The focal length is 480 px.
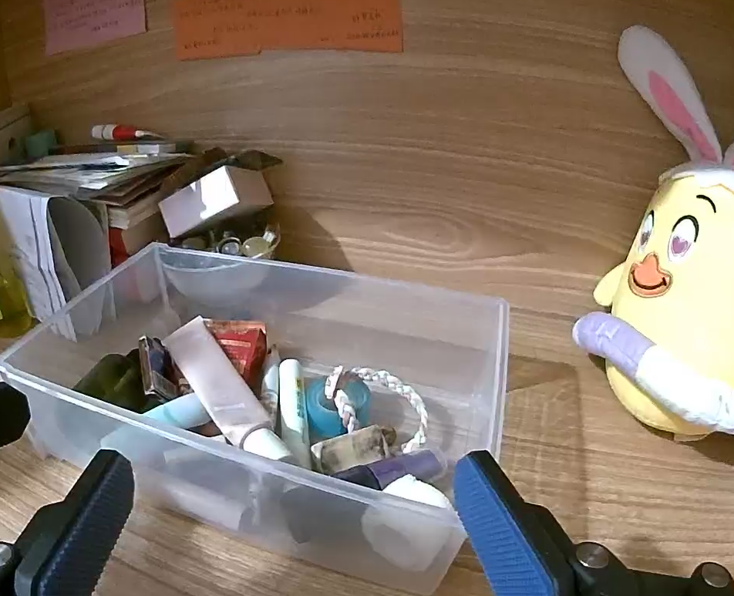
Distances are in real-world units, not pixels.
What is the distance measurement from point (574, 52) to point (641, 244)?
0.492 feet

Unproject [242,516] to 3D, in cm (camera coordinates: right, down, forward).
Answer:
(-5.5, 10.0, 19.5)

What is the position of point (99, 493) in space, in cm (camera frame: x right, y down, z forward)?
(-5.2, 3.9, 7.7)

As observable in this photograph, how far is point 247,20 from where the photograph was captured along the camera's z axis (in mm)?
349

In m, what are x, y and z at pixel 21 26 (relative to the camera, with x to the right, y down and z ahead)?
(-0.382, -0.334, 0.377)

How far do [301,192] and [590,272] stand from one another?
0.870ft

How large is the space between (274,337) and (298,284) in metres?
0.052

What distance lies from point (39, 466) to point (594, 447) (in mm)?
357

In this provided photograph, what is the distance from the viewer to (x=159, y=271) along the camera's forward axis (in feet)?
1.109

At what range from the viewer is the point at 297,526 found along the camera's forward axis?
0.184 metres

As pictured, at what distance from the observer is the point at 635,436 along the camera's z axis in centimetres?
28.1

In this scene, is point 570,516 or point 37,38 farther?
point 37,38

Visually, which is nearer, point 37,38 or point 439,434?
point 439,434

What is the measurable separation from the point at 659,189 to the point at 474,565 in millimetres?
267

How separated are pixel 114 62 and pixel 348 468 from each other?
17.14 inches

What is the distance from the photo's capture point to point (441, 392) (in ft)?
1.039

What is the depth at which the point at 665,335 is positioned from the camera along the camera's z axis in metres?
0.236

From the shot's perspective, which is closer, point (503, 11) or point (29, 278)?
point (503, 11)

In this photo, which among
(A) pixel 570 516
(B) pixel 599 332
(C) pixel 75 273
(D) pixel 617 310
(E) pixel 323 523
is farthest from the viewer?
(C) pixel 75 273

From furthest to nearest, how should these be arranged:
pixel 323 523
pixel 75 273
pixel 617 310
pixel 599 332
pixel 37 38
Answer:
pixel 37 38
pixel 75 273
pixel 617 310
pixel 599 332
pixel 323 523

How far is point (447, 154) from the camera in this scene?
37.1 centimetres

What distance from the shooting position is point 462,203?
15.23 inches

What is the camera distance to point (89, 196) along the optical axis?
310 mm
